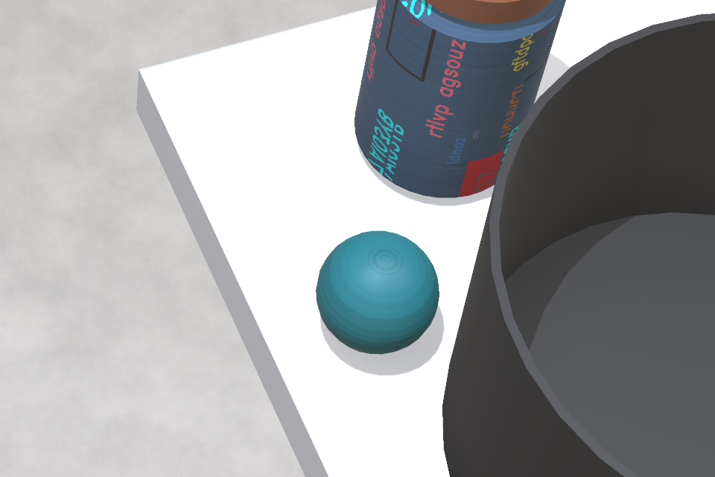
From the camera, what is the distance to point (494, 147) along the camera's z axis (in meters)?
0.795

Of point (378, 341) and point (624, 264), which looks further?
point (624, 264)

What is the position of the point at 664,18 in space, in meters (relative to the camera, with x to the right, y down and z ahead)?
(0.122, -0.088, 0.882)

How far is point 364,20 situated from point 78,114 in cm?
88.5

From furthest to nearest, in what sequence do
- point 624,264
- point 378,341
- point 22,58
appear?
1. point 22,58
2. point 624,264
3. point 378,341

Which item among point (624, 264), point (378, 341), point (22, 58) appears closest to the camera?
point (378, 341)

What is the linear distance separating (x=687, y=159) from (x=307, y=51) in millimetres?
154

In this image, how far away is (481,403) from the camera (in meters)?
0.700

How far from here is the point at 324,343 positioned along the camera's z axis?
781 mm

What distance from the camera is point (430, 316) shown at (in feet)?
2.500

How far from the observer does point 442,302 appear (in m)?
0.796

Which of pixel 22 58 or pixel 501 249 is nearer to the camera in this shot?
pixel 501 249

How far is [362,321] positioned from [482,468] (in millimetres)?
70

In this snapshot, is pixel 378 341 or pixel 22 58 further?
pixel 22 58

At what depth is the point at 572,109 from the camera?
733 mm

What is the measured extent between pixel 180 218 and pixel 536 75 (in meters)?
0.927

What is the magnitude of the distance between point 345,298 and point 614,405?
10.5cm

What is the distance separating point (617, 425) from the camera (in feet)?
2.533

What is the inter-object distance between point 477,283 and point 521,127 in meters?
0.051

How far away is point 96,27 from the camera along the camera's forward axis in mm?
1769

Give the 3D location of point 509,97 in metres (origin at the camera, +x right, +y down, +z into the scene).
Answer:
(0.053, -0.049, 0.770)

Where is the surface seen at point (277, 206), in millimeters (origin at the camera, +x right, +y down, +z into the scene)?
(-29, -12, 810)

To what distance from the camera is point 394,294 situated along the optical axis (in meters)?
0.749
